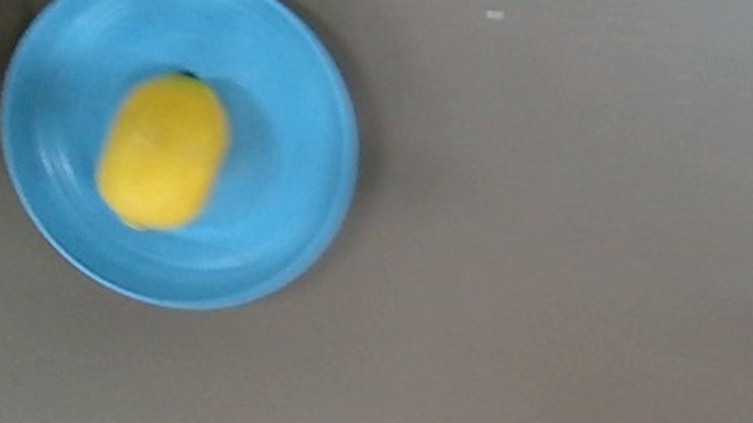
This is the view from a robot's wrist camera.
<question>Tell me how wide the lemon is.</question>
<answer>around 57 millimetres</answer>
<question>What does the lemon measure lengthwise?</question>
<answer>around 85 millimetres</answer>
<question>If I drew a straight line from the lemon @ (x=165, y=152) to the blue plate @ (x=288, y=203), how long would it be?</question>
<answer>around 85 millimetres</answer>
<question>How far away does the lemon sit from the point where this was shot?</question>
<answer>around 424 millimetres</answer>
